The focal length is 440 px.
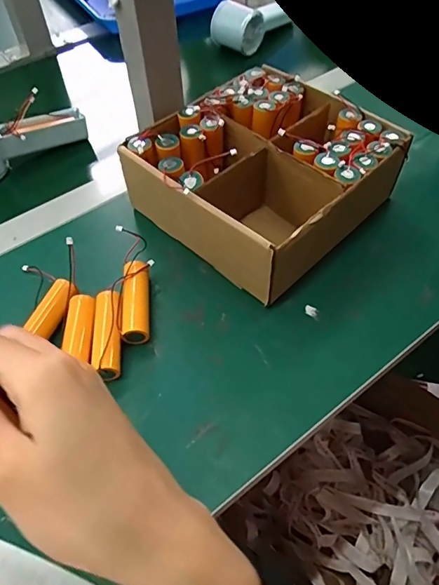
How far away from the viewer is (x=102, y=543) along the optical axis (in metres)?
0.149

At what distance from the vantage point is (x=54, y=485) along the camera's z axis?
151 mm

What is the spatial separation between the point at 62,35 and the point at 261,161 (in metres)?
0.493

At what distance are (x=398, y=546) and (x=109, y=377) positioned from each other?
22.18 inches

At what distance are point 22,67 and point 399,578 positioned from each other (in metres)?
0.914

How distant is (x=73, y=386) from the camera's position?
6.39 inches

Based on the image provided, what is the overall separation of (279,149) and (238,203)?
6.0 cm

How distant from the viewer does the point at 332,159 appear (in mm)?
374

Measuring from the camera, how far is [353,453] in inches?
29.77

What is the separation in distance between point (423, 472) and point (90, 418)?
2.601 feet

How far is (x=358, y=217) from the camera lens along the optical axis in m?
0.415

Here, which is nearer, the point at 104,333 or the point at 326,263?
the point at 104,333

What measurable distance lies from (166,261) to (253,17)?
1.354ft

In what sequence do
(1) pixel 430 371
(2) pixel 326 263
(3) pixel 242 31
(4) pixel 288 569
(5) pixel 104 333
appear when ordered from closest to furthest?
(5) pixel 104 333 → (2) pixel 326 263 → (3) pixel 242 31 → (4) pixel 288 569 → (1) pixel 430 371

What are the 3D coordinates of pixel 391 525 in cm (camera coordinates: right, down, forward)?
(26.4, 35.7, 67.8)

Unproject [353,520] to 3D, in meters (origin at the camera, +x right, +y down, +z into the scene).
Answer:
(0.217, 0.369, 0.716)

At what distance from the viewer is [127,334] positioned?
34.8cm

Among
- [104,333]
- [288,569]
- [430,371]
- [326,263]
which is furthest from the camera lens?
[430,371]

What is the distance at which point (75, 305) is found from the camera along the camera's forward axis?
363 millimetres

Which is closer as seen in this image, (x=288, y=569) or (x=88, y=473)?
(x=88, y=473)

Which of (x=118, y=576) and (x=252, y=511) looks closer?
(x=118, y=576)

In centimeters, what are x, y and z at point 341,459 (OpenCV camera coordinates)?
(21.6, 29.6, 78.7)

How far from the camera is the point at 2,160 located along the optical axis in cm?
48.6
